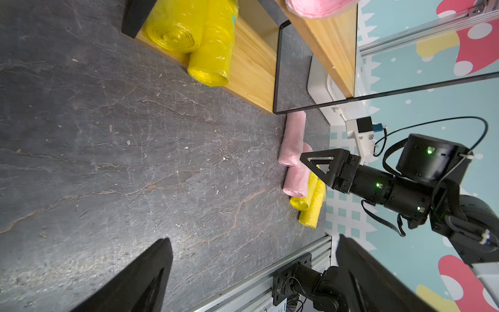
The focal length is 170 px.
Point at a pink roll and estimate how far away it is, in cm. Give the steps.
Pixel: (291, 145)
Edges: (288, 165), (299, 111)
Size in pixels = √((299 - 288)² + (165 - 111)²) = 55 px
Actual size ≈ 13.1 cm
Distance from the camera = focal length · actual size / size in pixels = 170 · 13.1 / 55 = 40.5 cm
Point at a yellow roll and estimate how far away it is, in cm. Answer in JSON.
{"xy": [175, 20], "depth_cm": 18.3}
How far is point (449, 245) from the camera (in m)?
0.492
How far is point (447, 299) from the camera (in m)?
0.478
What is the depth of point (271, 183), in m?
0.404
